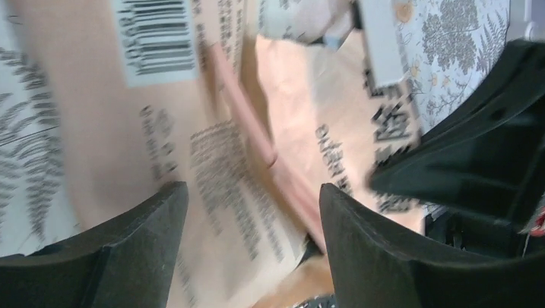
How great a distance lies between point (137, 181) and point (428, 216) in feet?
1.21

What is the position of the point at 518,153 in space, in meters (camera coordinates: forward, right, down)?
(0.188, 0.139, 0.000)

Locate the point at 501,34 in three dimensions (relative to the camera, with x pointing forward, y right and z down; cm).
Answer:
(51.4, 35.5, -18.6)

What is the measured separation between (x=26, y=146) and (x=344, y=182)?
17.5 centimetres

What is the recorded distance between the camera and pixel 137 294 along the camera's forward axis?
89 mm

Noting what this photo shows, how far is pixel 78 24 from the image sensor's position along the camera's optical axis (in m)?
0.13

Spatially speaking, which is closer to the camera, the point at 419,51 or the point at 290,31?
the point at 290,31

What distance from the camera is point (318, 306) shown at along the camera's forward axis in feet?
0.97

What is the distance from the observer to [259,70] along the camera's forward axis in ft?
0.55

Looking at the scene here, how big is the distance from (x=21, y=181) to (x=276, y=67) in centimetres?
14.2

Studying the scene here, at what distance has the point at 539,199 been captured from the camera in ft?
0.60

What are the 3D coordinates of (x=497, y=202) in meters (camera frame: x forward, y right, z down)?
(0.202, 0.135, 0.030)

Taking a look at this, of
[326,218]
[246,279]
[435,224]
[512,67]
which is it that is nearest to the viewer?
[326,218]

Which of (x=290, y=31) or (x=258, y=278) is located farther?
(x=290, y=31)

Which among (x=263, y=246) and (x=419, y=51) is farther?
(x=419, y=51)

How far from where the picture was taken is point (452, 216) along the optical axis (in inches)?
16.65

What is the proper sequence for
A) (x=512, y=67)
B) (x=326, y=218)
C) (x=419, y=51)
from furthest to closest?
(x=419, y=51)
(x=512, y=67)
(x=326, y=218)

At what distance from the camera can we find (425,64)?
0.38 metres

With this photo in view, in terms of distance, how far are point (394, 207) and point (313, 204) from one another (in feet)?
0.25

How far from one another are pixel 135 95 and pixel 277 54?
7.9 cm

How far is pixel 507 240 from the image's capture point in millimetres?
398

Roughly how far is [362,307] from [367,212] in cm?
2.8

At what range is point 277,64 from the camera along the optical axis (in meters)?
0.18
